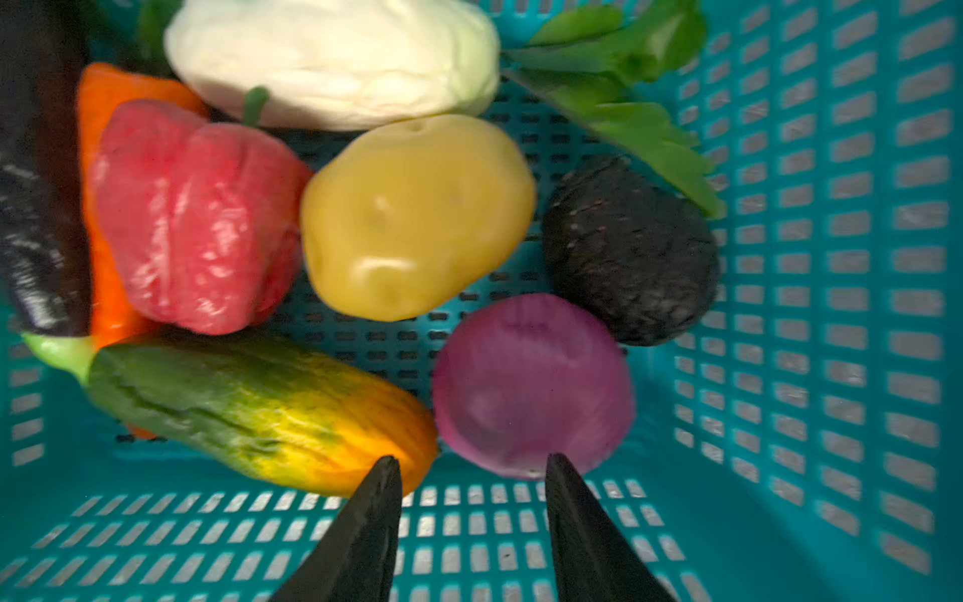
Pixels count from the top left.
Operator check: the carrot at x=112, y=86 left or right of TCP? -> Left.
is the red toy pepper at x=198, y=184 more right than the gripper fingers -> no
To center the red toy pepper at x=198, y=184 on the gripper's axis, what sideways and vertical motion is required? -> To line the gripper up with the red toy pepper at x=198, y=184 in its own frame, it should move 8.3 cm to the left and 6.7 cm up.
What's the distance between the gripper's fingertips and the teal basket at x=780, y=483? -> Around 12.0 cm, I'd say.
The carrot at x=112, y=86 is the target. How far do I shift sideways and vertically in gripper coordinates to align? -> The sideways and vertical offset from the gripper's axis to the carrot at x=112, y=86 is 12.5 cm to the left and 9.3 cm up.
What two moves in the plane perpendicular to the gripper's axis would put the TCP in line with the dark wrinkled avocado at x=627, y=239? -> Go 6.0 cm to the right and 4.5 cm up.
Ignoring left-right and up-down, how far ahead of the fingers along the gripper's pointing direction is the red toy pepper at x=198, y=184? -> Roughly 4.5 cm.
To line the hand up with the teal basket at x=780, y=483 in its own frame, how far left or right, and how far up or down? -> In the tool frame, pointing the fingers straight at the teal basket at x=780, y=483 calls for a shift of 11.5 cm to the right and 3.0 cm down.
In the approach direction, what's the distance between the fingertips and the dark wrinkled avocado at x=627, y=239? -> About 6.0 cm along the axis.
